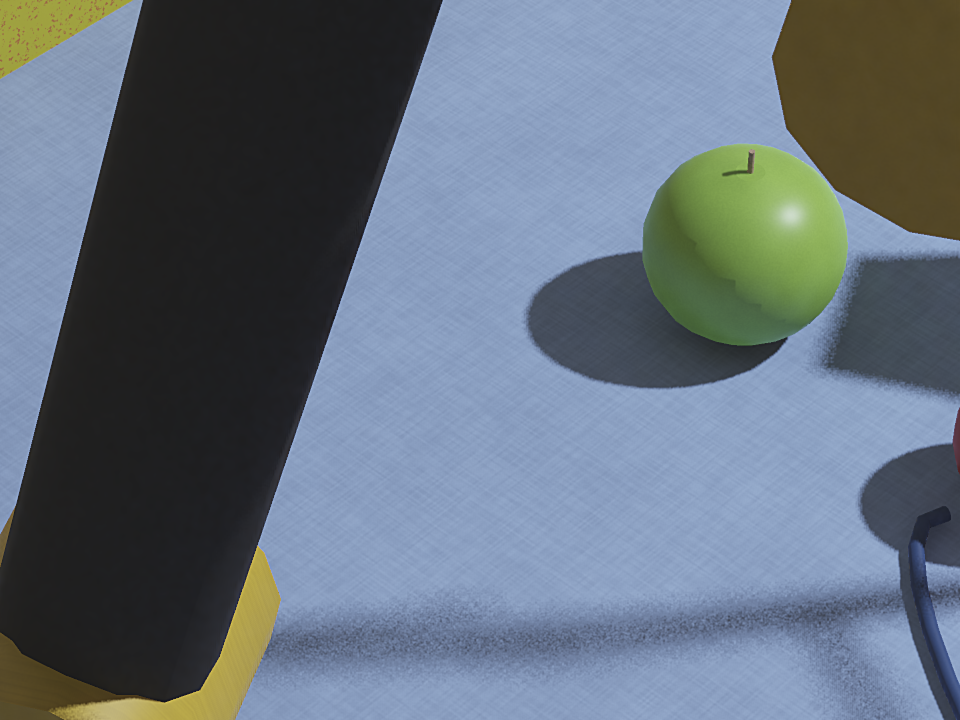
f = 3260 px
Prompt: In this picture, how far from the camera is the surface at 722,262 in metres?
Response: It's 1.2 metres away.

Prompt: Need depth of the surface at 809,371 from the camera. (in metres)
Response: Close to 1.3 metres.

Prompt: Taking 2.8 metres as the threshold, is the surface at 671,276 beyond it from the camera?
Response: no

Prompt: The surface at 443,130 — depth in metres?
Response: That's 1.4 metres.

Prompt: Is it more than 2.8 metres from the camera to the surface at 743,274?
Response: no

Prompt: depth from camera for the surface at 855,210
(in metres)
Response: About 1.4 metres.

Prompt: Please tell me the depth of the surface at 465,349 as seen from the camera. (in metres)
Response: It's 1.3 metres away.

